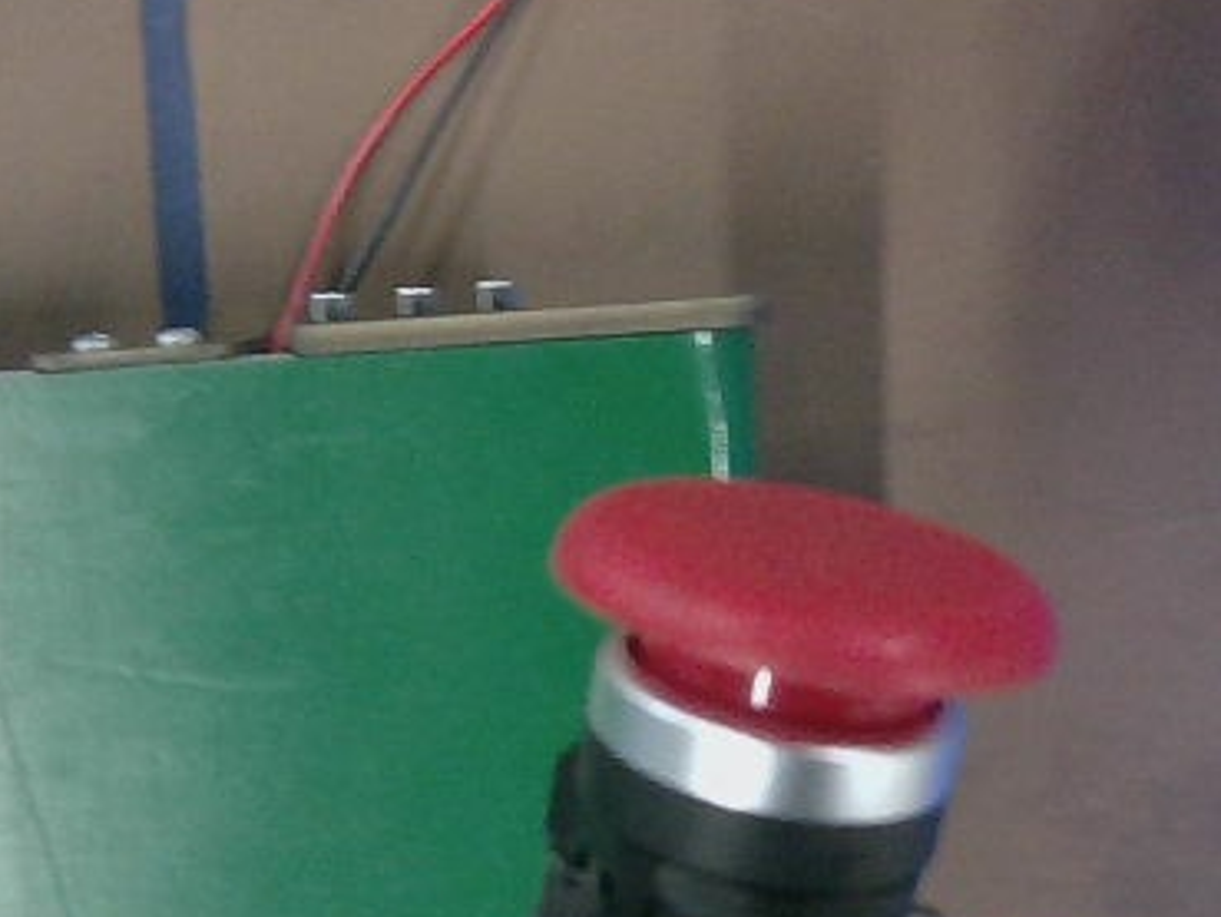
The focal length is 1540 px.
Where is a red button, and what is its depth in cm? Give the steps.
Location: (795, 610)
Edges: (553, 558), (1047, 668)
Apparent size = √((1047 − 553)² + (668 − 558)²) = 506 px
Actual size ≈ 4.3 cm
Depth = focal length × actual size / apparent size = 1540 × 4.3 / 506 = 13.1 cm
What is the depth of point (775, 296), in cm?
33.4
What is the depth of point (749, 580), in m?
0.126
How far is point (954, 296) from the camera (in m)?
0.335
